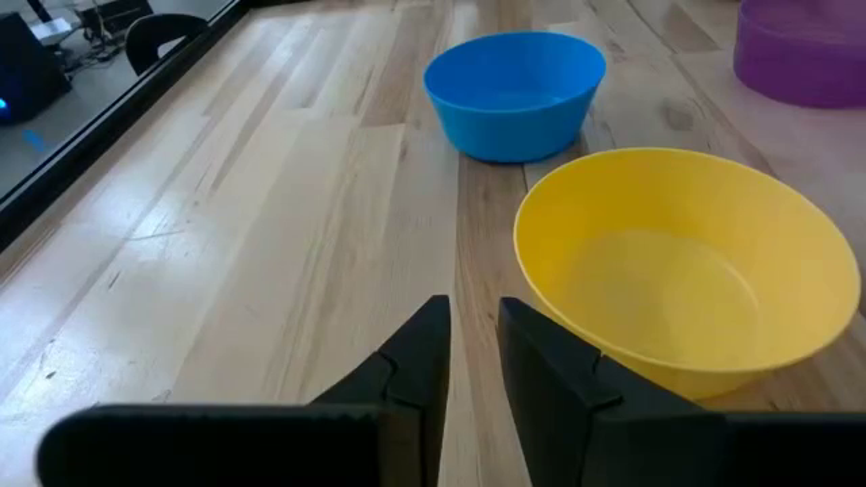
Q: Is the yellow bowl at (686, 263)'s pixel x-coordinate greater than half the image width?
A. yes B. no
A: A.
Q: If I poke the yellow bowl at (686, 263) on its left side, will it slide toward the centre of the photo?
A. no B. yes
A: A.
